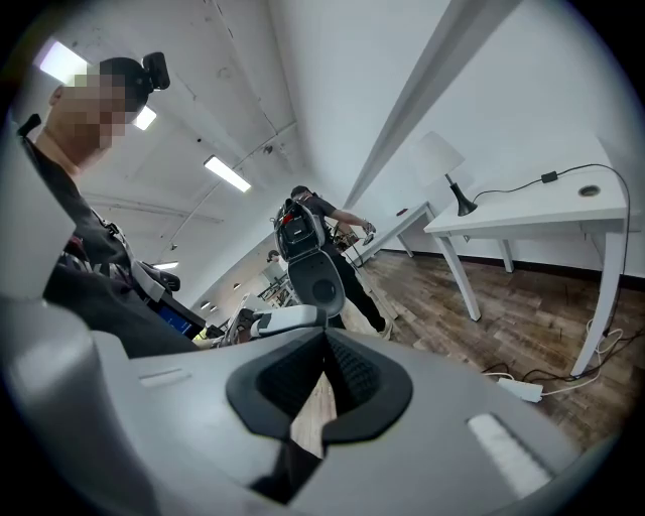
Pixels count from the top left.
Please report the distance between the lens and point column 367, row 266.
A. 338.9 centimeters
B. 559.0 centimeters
A
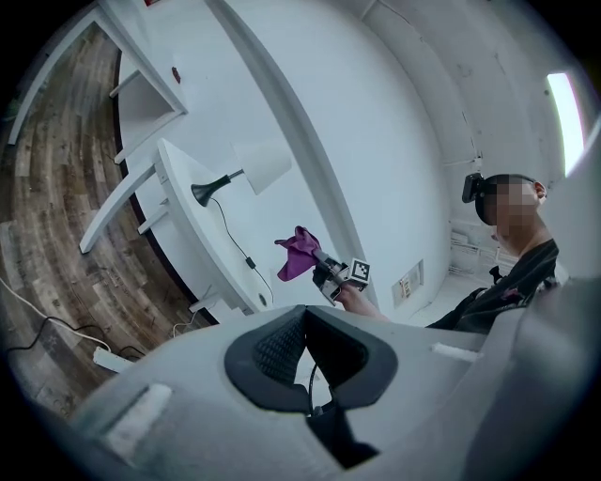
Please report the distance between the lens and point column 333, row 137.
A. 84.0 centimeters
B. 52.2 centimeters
A
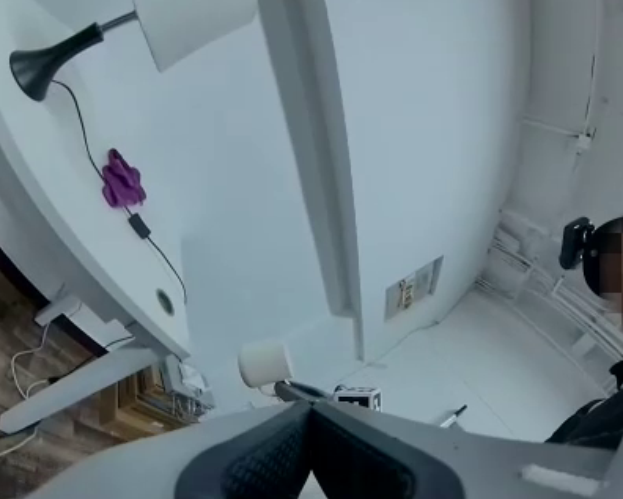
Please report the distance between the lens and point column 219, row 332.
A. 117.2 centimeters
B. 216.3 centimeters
A
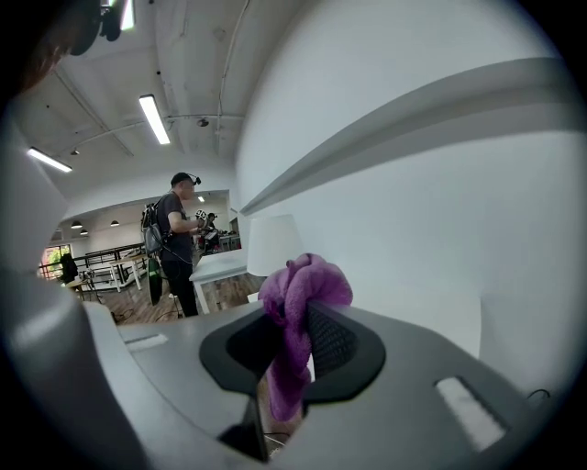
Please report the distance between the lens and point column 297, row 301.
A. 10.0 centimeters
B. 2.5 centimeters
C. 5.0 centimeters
A
